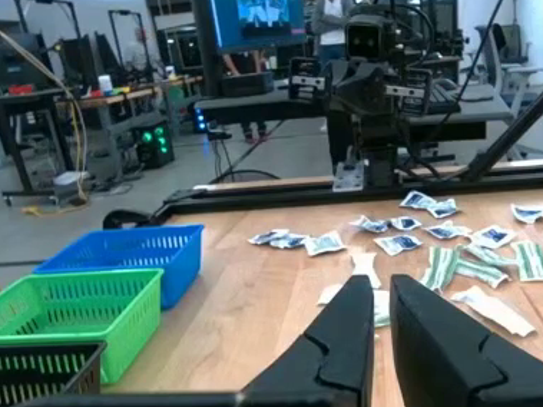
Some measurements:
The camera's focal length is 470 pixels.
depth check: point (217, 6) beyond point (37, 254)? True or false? False.
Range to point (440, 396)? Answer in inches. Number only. 2.6
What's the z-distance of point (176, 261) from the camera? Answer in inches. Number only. 19.7
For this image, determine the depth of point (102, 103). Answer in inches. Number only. 146.0
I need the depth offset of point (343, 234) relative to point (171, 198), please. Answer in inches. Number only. -9.3
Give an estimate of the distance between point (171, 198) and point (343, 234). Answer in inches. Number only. 14.5
